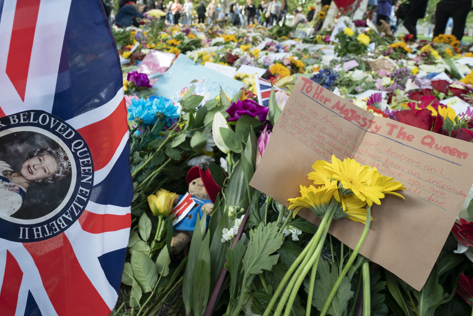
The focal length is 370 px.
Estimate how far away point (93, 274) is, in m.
0.68
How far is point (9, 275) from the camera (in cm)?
64.3
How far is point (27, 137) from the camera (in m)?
0.63
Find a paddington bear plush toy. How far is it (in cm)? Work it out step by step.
Pixel: (200, 207)
Edges: (176, 253), (208, 170)
Size in pixels = √((208 - 176)² + (253 - 170)²) = 89 px
Physical size ≈ 22.7 cm
Depth = focal length × physical size / size in pixels = 370 × 22.7 / 89 = 94.4 cm
